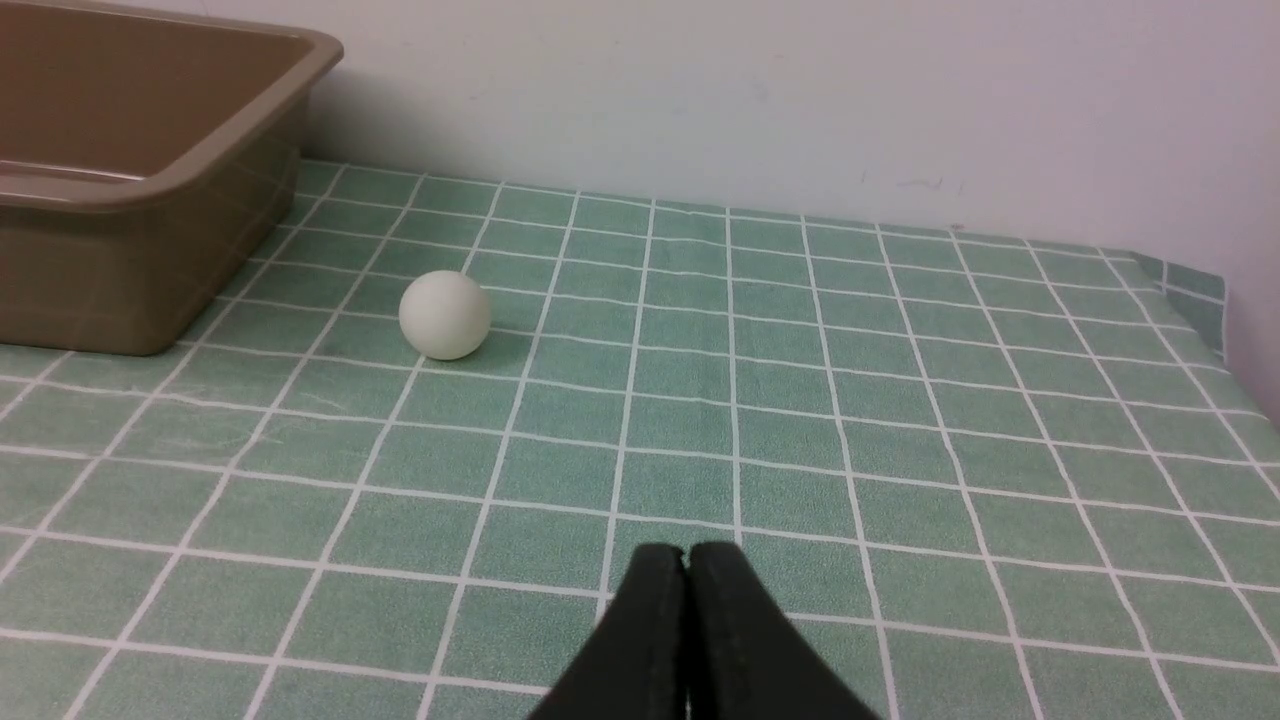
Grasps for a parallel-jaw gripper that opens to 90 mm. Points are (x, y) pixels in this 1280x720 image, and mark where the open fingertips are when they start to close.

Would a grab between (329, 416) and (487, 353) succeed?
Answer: No

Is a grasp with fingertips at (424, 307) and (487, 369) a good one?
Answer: Yes

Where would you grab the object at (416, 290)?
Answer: [[368, 362], [523, 317]]

